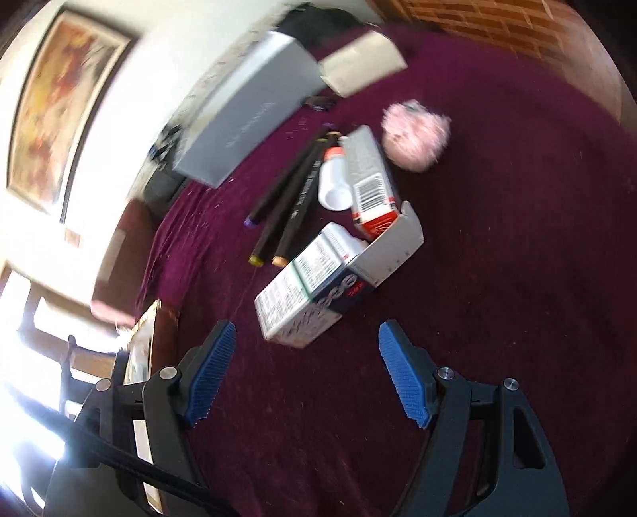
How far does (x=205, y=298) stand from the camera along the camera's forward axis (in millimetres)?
296

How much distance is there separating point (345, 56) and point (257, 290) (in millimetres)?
305

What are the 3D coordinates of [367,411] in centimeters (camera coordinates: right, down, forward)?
(3.5, 8.4, 11.7)

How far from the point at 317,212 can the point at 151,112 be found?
1733 millimetres

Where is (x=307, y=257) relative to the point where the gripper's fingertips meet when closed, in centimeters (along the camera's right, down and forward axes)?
(-0.1, -3.9, 1.9)

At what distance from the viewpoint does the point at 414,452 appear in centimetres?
8.9

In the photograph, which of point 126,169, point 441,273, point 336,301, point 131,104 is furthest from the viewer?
point 126,169

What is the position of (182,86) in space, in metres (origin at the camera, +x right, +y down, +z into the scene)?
(-0.791, -1.123, 1.130)

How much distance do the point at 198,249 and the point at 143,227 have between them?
1.565 m

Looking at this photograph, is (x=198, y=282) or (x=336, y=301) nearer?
(x=336, y=301)

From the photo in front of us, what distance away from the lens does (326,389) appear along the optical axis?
14.0 centimetres

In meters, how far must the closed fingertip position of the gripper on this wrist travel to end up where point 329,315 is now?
0.024

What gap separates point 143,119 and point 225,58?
686mm

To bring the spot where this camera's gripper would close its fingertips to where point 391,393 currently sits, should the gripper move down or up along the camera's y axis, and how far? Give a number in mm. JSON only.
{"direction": "down", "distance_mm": 34}

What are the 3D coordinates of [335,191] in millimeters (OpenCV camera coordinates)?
(20, -50, 169)

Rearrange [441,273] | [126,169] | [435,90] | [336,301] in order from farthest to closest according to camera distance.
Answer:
[126,169]
[435,90]
[336,301]
[441,273]

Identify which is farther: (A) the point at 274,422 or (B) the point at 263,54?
(B) the point at 263,54

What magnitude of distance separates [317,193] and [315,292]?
116mm

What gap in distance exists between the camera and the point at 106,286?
43.96 inches

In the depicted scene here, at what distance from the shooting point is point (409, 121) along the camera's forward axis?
135 millimetres

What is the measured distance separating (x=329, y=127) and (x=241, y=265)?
17.8cm

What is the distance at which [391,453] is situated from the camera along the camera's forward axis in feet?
0.313

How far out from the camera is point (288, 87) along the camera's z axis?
11.57 inches

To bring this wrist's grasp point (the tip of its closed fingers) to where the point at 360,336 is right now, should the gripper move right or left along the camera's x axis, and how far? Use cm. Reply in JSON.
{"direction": "right", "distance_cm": 3.2}

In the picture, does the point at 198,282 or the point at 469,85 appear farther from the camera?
the point at 198,282

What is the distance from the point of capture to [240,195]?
1.116ft

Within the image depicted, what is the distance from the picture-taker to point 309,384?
0.490 ft
